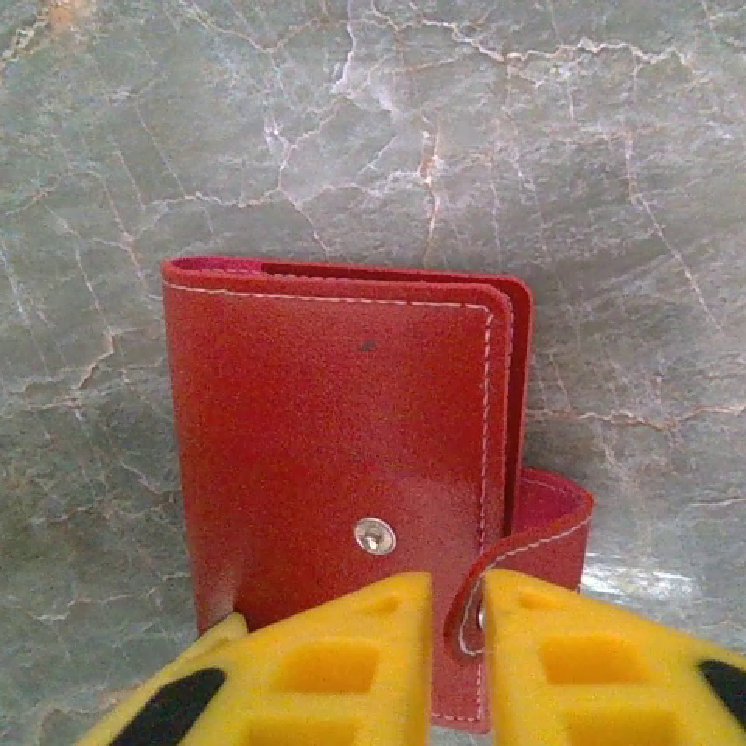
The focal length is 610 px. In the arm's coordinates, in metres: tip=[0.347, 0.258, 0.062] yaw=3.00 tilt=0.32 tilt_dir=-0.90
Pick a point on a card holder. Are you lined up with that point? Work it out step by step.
Card holder: at (339, 420)
Where the gripper would land: (485, 524)
Gap right in the image ≈ -0.028 m
Gap up in the image ≈ 0.019 m
Image right, in the arm's axes = (cos(yaw), sin(yaw)) = (cos(3.00), sin(3.00)) = (-0.990, 0.141)
Image up, in the arm's axes = (-sin(yaw), cos(yaw)) = (-0.141, -0.990)
Move = gap right * image right + gap up * image up = -0.028 * (-0.990, 0.141) + 0.019 * (-0.141, -0.990) = (0.025, -0.023) m
New position = tip + move = (0.347, 0.258) + (0.025, -0.023) = (0.372, 0.235) m
Length of the move = sqrt(0.025^2 + (-0.023)^2) = 0.034 m
Lined up (within 0.02 m)? 0.034 >= 0.02, so no
